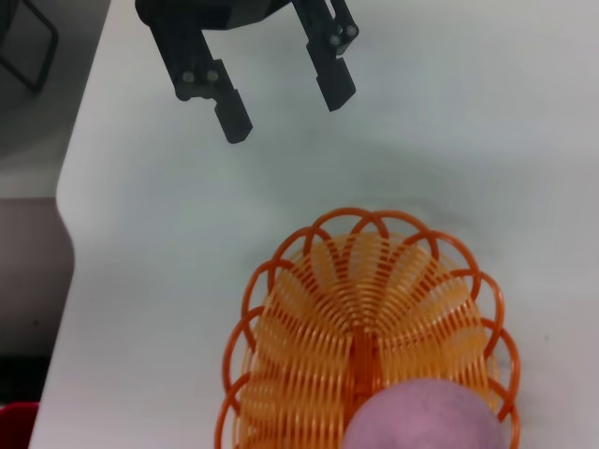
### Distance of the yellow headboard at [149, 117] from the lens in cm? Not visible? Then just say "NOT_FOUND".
NOT_FOUND

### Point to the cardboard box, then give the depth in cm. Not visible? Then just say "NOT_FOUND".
NOT_FOUND

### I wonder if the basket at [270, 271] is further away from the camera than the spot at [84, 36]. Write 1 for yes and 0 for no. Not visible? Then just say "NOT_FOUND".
0

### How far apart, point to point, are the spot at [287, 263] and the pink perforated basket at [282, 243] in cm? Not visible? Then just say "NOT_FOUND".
NOT_FOUND

